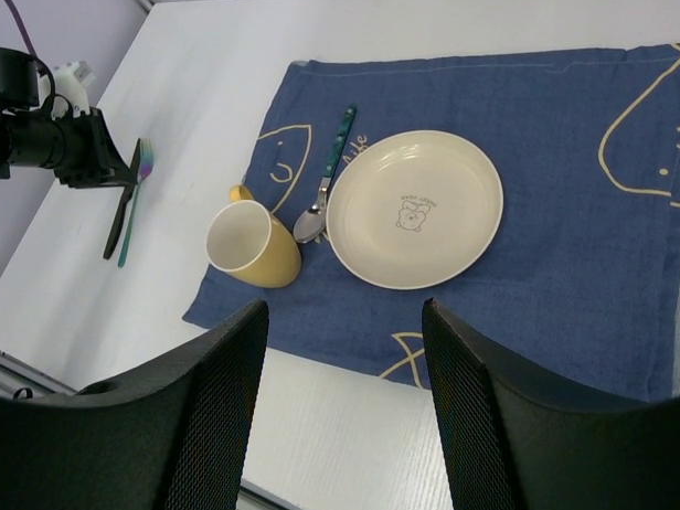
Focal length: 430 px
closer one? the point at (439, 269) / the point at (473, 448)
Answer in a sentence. That would be the point at (473, 448).
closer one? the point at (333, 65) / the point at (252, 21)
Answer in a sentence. That would be the point at (333, 65).
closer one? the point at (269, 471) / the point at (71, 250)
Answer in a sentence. That would be the point at (269, 471).
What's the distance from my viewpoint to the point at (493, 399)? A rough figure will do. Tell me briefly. 0.08 m or so.
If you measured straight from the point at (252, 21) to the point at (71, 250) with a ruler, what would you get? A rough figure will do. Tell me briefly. About 0.49 m.
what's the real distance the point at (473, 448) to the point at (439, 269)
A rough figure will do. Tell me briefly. Around 0.37 m.
